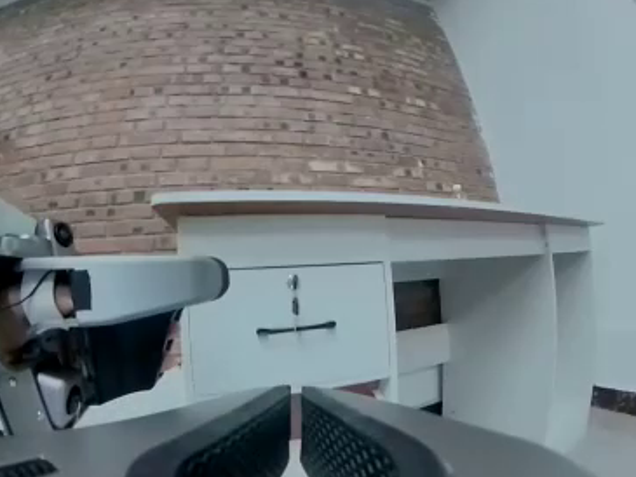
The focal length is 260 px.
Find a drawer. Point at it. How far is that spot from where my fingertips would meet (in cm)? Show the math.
Where the fingertips would meet: pixel (280, 384), depth ≈ 10.7 cm
Drawer: pixel (234, 356), depth ≈ 35.4 cm
Ahead = object depth - fingertip depth = 35.4 - 10.7 = 24.7 cm
Right of the fingertips ≈ -8.2 cm
Down from the fingertips ≈ 8.1 cm
Total distance = √(ahead² + right² + down²) = √(24.7² + (-8.2)² + 8.1²) = 27.3 cm
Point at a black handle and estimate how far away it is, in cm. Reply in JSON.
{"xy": [330, 324], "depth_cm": 37.4}
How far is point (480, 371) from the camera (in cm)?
74.6
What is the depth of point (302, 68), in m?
1.056
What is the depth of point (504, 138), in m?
1.122
